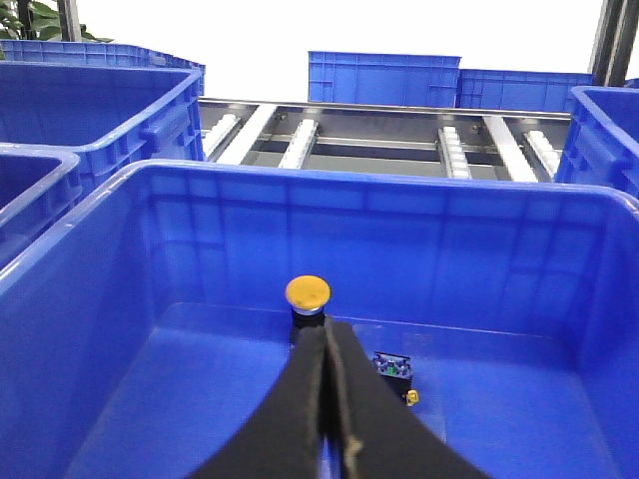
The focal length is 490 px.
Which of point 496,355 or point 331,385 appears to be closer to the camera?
point 331,385

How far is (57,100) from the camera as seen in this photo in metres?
0.782

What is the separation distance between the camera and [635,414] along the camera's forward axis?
349 millimetres

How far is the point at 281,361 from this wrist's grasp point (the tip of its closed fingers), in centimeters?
35.4

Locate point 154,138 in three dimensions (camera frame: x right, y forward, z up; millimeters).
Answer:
(-189, 575, 105)

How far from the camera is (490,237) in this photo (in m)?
0.433

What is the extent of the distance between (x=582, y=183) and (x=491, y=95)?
3.807ft

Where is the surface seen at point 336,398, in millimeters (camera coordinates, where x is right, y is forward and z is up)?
(4, 86, -30)

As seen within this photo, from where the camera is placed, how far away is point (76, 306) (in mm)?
362

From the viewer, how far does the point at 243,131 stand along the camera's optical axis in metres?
0.953

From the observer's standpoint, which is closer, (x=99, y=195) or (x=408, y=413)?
(x=408, y=413)

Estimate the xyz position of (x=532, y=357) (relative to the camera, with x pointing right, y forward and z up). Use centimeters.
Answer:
(20.1, 46.1, -12.1)

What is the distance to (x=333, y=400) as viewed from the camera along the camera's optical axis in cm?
8.9

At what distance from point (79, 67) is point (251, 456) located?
2.682 feet

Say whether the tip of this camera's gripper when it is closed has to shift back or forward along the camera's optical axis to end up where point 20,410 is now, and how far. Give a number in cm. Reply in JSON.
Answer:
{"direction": "forward", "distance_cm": 19.4}

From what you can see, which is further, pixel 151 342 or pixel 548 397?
pixel 151 342

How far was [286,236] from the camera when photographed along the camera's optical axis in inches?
18.08

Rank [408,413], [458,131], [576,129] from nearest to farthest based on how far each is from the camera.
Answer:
[408,413] < [576,129] < [458,131]

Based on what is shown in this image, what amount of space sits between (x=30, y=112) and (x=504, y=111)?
91.0cm

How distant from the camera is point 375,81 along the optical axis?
142.2 cm

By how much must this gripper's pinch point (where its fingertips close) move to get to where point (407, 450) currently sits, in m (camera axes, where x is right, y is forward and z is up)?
(0.009, -0.050, 0.002)

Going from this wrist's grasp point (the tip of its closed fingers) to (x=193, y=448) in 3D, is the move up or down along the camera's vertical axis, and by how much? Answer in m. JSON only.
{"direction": "down", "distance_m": 0.135}

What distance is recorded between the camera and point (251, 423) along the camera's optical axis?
76 millimetres

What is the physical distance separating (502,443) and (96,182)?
433mm

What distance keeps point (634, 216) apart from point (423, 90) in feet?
3.667

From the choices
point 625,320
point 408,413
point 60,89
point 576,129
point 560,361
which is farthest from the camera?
point 60,89

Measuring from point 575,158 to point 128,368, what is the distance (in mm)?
591
